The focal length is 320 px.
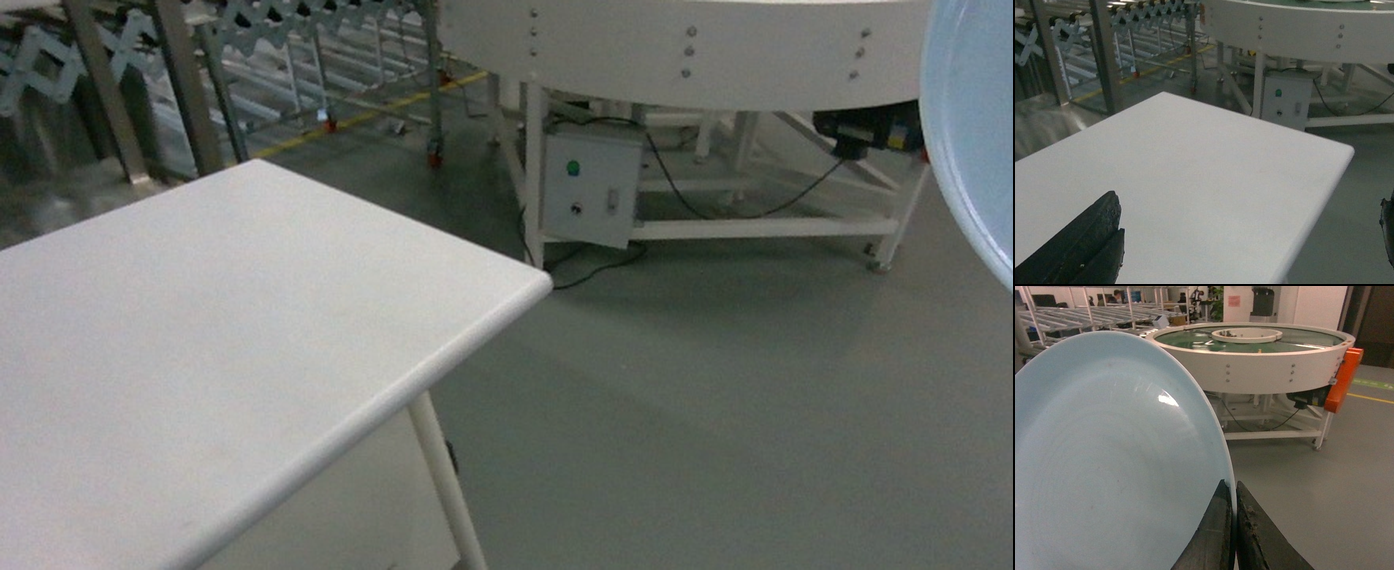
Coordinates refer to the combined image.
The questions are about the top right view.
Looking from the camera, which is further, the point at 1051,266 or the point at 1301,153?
the point at 1301,153

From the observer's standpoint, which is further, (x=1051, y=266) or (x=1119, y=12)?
(x=1119, y=12)

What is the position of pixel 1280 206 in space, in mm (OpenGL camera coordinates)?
(113, -98, -478)

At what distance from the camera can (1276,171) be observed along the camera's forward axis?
1.814ft

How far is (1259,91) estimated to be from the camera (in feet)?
5.827

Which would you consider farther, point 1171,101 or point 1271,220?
point 1171,101

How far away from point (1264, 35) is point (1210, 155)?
1181mm

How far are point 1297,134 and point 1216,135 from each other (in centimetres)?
16.7

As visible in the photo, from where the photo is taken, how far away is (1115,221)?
10.0 cm

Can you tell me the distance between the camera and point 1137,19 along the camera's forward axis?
202.7cm

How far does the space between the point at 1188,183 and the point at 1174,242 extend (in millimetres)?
126

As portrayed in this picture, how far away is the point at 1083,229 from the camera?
0.084m

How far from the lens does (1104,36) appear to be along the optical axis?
104.4 cm

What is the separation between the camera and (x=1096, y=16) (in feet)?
3.292

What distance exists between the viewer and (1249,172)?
0.555m

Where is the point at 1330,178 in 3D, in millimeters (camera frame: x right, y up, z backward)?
(212, -62, -528)

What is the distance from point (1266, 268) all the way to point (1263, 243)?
0.039 metres
